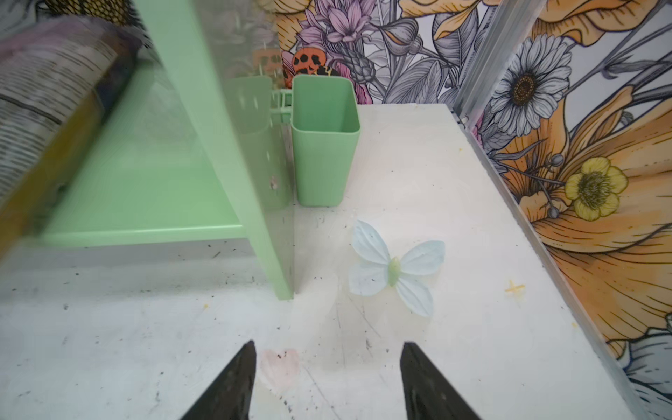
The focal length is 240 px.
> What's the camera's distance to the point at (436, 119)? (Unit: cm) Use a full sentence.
In this image, the depth of the point at (436, 119) is roughly 39.3 centimeters.
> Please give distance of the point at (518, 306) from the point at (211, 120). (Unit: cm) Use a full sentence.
Between the point at (518, 306) and the point at (211, 120), the distance is 29.5 centimeters.
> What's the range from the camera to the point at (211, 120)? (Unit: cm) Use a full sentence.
Relative to the camera, the point at (211, 120) sits at a depth of 7.2 centimeters.
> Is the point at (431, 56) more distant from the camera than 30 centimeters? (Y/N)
Y
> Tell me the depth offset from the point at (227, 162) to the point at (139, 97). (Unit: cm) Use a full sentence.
Relative to the point at (227, 162), the point at (139, 97) is further back by 9.1 centimeters.
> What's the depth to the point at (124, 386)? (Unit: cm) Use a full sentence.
By my estimate, the point at (124, 386) is 18.4 centimeters from the camera.
